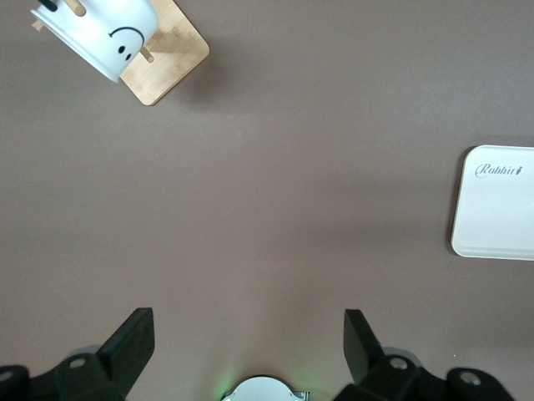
Question: After going 40 centimetres forward, am I still short of the cup at (108, 33)?
Answer: no

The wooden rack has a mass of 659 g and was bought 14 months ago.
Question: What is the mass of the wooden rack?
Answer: 659 g

Question: Estimate how far the cup at (108, 33) sits to the left or right of the gripper tips. Measure in centimeters.
Answer: left 15.4 centimetres

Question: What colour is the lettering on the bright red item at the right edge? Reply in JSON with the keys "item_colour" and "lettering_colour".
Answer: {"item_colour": "white, not red", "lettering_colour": "grey"}

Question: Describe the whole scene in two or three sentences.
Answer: A plain brownish-grey surface fills most of the view, with a cup with a face on it hanging on a wooden rack at the top left and a white, rounded-corner item marked "Rabbit" at the right edge. Two black gripper fingers reach in from the bottom, with a rounded white object between them.

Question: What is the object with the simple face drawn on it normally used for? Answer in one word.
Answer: Drinking

